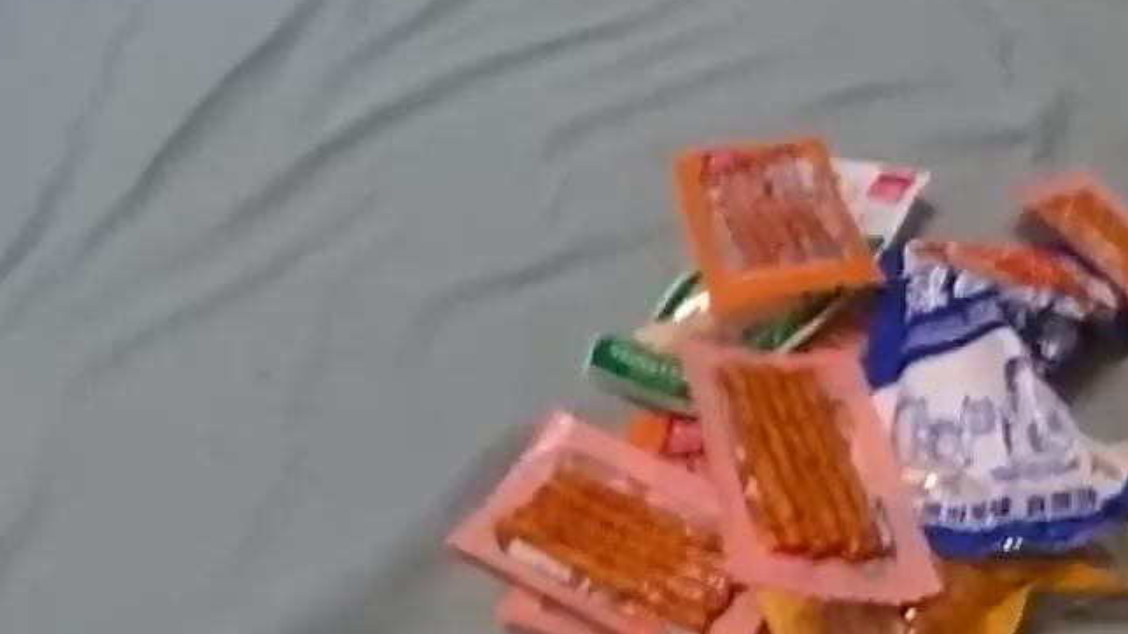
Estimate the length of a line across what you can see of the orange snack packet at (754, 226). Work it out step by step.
Physical span ≈ 6.2 cm
Opposite edges: (689, 243), (845, 203)
Apparent span = √((845 - 689)² + (243 - 203)²) = 161 px
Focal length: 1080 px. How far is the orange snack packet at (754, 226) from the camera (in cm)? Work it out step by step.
Distance from the camera = focal length × physical span / apparent span = 1080 × 6.2 / 161 = 41.6 cm
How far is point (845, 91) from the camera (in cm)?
44.3
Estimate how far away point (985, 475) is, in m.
0.30
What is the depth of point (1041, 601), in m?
0.31
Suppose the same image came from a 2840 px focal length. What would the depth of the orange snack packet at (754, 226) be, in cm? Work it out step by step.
Distance from the camera = focal length × physical span / apparent span = 2840 × 6.2 / 161 = 109.4 cm
